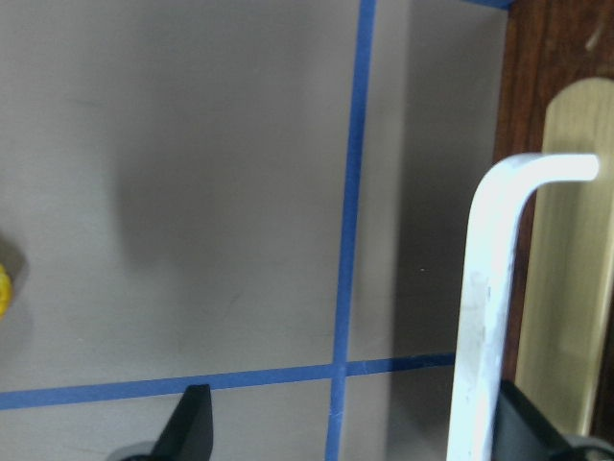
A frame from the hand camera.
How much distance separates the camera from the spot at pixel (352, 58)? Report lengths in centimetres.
25.6

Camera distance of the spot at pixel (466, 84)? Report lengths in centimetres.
28.3

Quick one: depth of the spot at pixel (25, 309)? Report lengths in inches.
8.9

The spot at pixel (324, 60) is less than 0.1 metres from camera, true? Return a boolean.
False

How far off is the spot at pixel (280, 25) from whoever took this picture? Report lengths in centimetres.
24.0

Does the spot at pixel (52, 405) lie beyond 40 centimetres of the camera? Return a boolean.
False

